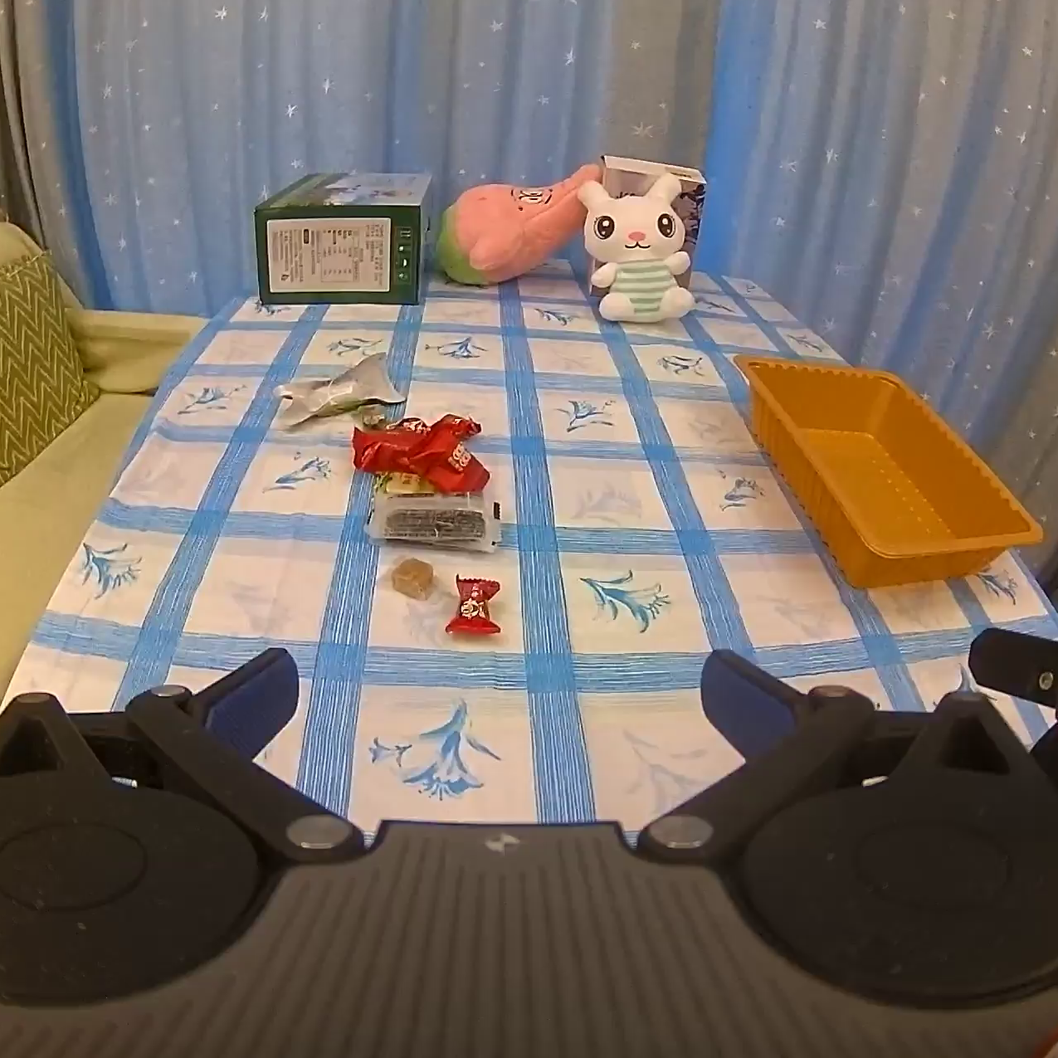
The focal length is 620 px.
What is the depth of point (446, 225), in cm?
75.7
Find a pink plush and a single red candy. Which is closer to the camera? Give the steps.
Pink plush: at (509, 229), depth: about 72.2 cm
Single red candy: at (476, 608), depth: about 35.2 cm
Depths: 35.2 < 72.2
Closer: single red candy
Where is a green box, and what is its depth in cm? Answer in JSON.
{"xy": [343, 241], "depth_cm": 66.4}
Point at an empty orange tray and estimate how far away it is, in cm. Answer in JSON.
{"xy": [883, 461], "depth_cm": 54.3}
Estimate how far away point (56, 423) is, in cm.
101.0
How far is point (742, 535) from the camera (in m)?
0.443
